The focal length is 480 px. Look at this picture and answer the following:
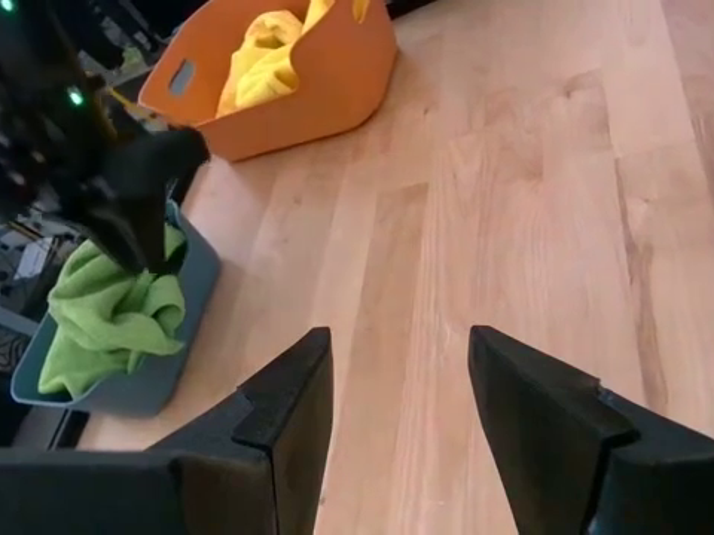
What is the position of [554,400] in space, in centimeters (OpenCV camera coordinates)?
(2.8, 1.9, 6.9)

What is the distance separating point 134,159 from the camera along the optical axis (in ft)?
0.922

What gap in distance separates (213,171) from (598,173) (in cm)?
46.1

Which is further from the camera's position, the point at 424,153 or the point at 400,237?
the point at 424,153

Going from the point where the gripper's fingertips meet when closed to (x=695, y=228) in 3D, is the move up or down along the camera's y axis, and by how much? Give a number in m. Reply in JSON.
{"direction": "up", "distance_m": 0.043}

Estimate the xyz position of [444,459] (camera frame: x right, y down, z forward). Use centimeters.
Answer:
(5.1, 11.3, 28.0)

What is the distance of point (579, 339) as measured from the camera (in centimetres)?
27.8

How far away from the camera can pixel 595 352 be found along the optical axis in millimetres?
270

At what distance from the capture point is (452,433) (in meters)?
0.286

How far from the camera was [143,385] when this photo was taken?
15.90 inches

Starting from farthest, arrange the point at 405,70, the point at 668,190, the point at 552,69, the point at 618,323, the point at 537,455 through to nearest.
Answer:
the point at 405,70 > the point at 552,69 > the point at 668,190 > the point at 618,323 > the point at 537,455

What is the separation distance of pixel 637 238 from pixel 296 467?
0.945 feet

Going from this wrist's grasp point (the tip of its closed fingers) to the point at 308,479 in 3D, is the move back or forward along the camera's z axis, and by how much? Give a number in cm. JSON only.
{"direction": "back", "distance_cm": 2.8}

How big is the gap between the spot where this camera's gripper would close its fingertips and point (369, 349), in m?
0.244

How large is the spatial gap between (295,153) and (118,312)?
0.257m

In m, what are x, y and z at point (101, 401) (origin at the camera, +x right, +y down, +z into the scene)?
(-0.209, 0.110, 0.391)

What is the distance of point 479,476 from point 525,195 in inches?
7.80

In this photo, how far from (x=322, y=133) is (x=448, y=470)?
36.4cm

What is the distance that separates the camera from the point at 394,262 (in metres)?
0.384

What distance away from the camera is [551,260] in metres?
0.314

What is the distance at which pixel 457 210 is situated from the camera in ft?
1.244

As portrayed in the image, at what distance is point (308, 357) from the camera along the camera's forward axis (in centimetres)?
8.8

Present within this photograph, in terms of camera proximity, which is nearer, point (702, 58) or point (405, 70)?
point (702, 58)

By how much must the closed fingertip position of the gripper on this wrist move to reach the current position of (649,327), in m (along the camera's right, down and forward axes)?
(0.150, 0.013, 0.153)

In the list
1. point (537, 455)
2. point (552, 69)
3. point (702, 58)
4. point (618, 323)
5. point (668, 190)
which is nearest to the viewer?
point (537, 455)

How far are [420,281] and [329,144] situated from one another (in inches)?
8.93

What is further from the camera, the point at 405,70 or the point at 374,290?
the point at 405,70
